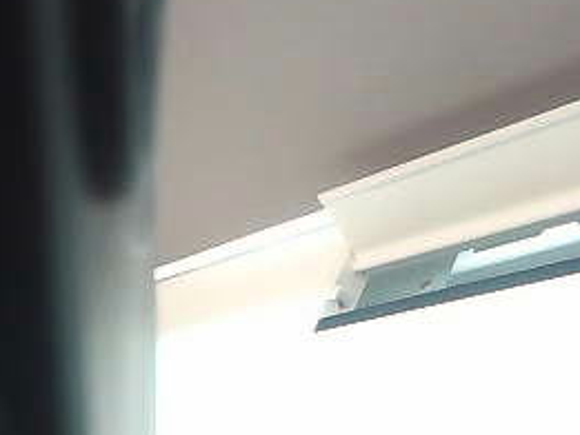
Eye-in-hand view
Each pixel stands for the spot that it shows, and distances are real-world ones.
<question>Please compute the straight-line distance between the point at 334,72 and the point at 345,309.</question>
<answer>0.174m.</answer>
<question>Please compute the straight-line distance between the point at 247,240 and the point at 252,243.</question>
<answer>0.006m.</answer>
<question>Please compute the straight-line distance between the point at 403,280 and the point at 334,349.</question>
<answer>0.071m.</answer>
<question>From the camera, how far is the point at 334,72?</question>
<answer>0.740m.</answer>
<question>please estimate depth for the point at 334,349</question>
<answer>0.713m.</answer>
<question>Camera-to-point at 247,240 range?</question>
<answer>0.901m.</answer>
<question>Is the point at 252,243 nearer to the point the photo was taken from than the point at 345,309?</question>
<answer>No.</answer>
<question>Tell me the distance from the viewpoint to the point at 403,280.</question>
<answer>0.733m.</answer>
